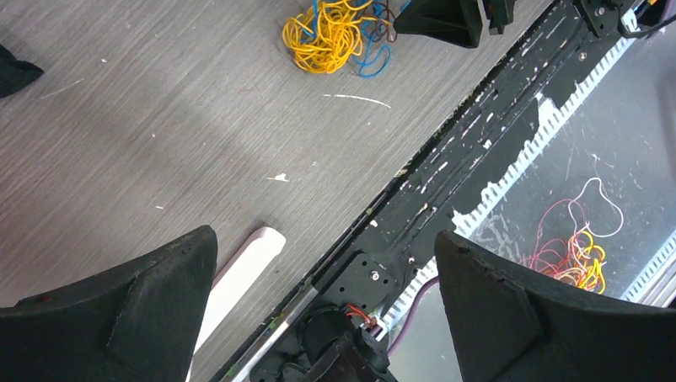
### The surface at (511, 229) from the surface at (587, 204), distance?
approximately 142 mm

### How far away from the viewer does the surface at (587, 204) sit?
approximately 544 mm

### Which sits further from the lens, the surface at (174, 227) or the surface at (595, 252)?
the surface at (595, 252)

### Tell me which of the surface at (301, 110) and the surface at (555, 55) sits nearer to the lens.
the surface at (301, 110)

### For the surface at (244, 356) and the surface at (511, 229), which is farther from the camera?
the surface at (511, 229)

